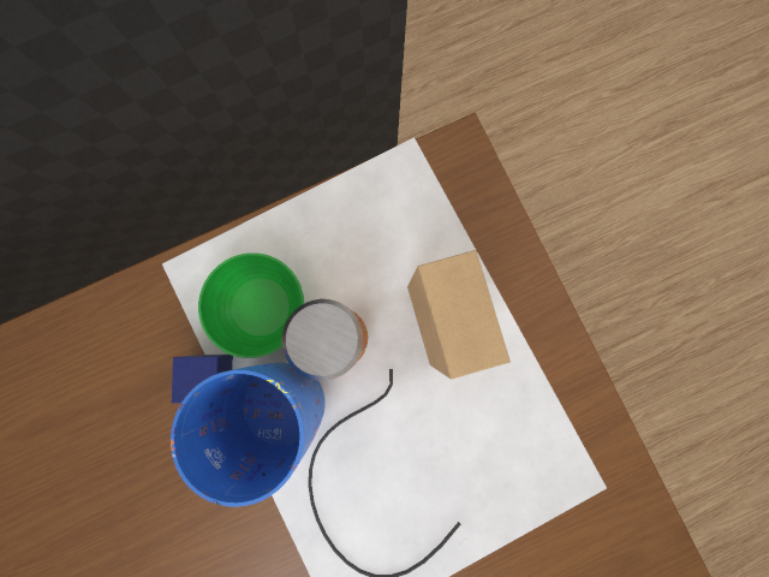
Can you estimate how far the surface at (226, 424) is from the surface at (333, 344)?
approx. 0.15 m
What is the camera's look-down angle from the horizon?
approx. 84 deg
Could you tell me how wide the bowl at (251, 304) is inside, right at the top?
approx. 0.10 m
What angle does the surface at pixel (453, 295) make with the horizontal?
approx. 0 deg
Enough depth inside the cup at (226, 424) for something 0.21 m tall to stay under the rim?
no
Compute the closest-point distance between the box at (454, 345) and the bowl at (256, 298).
approx. 0.11 m
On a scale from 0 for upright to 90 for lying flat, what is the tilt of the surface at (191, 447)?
approx. 0 deg
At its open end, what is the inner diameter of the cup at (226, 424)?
approx. 0.09 m
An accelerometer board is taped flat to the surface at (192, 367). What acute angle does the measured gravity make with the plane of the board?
approx. 90 deg
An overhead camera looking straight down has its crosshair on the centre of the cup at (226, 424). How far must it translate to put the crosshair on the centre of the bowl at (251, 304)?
approx. 0.11 m
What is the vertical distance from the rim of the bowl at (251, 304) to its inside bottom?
approx. 0.03 m
